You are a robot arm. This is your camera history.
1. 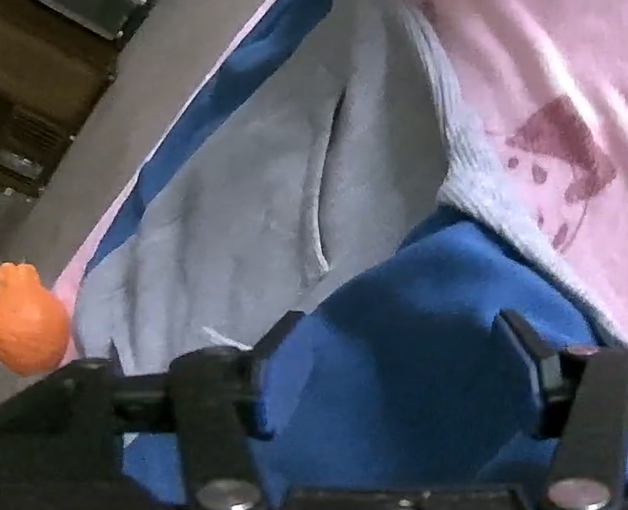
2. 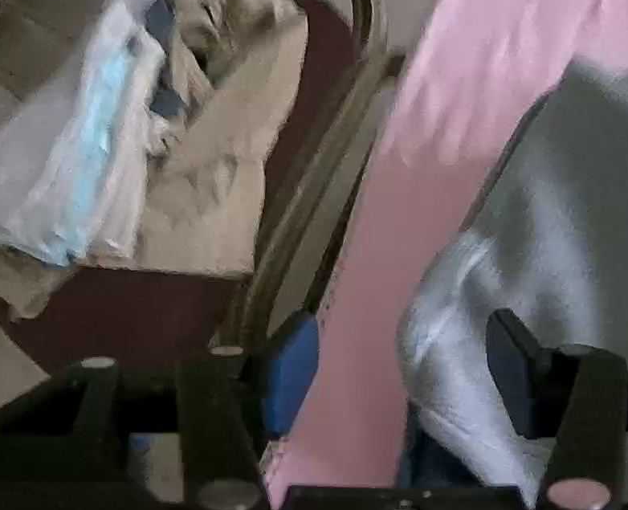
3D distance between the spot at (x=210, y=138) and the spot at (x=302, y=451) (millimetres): 228
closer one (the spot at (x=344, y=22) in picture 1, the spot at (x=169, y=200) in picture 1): spot at (x=344, y=22) in picture 1
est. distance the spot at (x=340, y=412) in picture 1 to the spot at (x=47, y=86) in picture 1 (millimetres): 2321
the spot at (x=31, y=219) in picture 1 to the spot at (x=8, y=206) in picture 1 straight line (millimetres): 684
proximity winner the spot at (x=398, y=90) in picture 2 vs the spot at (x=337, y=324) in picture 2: spot at (x=337, y=324) in picture 2
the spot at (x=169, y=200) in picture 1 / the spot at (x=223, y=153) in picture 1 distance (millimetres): 81
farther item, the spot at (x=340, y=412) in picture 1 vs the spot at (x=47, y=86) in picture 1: spot at (x=47, y=86) in picture 1
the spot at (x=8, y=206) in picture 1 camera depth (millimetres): 3163
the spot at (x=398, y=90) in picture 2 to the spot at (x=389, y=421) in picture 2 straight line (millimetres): 248
